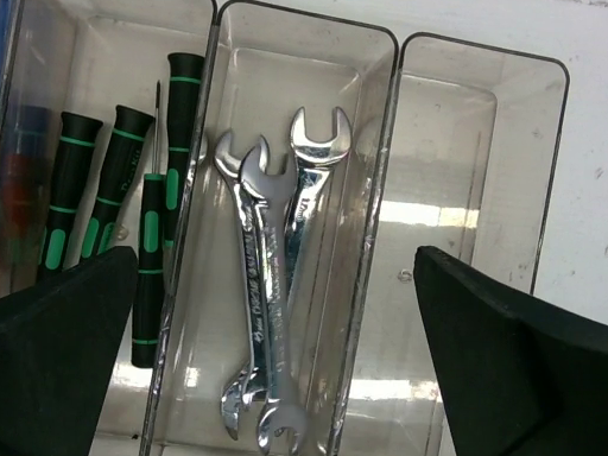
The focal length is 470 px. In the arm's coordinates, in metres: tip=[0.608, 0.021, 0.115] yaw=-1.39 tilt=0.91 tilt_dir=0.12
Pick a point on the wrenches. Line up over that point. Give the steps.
Wrenches: at (271, 270)
Spot straight below the gripper: (268, 241)
Offset right in the picture ≈ 0.001 m
Offset up in the picture ≈ -0.015 m
Picture right, in the arm's axes = (cos(yaw), sin(yaw)) = (cos(-1.39), sin(-1.39)) = (0.180, -0.984)
Picture up, in the arm's axes = (-sin(yaw), cos(yaw)) = (0.984, 0.180)
Move = offset right * picture right + offset up * picture up = 0.001 * (0.180, -0.984) + (-0.015) * (0.984, 0.180) = (-0.015, -0.004) m
New position = tip + move = (0.608, 0.021) + (-0.015, -0.004) = (0.593, 0.017) m
Length of the move = sqrt((-0.015)^2 + (-0.004)^2) = 0.016 m
Lined up to begin with (within 0.02 m)? 0.016 < 0.02, so yes
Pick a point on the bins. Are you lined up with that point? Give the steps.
Bins: at (443, 210)
Spot straight below the gripper: (268, 241)
Offset right in the picture ≈ 0.097 m
Offset up in the picture ≈ 0.015 m
Picture right, in the arm's axes = (cos(yaw), sin(yaw)) = (cos(-1.39), sin(-1.39)) = (0.180, -0.984)
Picture up, in the arm's axes = (-sin(yaw), cos(yaw)) = (0.984, 0.180)
Move = offset right * picture right + offset up * picture up = 0.097 * (0.180, -0.984) + 0.015 * (0.984, 0.180) = (0.032, -0.093) m
New position = tip + move = (0.608, 0.021) + (0.032, -0.093) = (0.640, -0.072) m
Length of the move = sqrt(0.032^2 + (-0.093)^2) = 0.098 m
Lined up (within 0.02 m)? 0.098 >= 0.02, so no
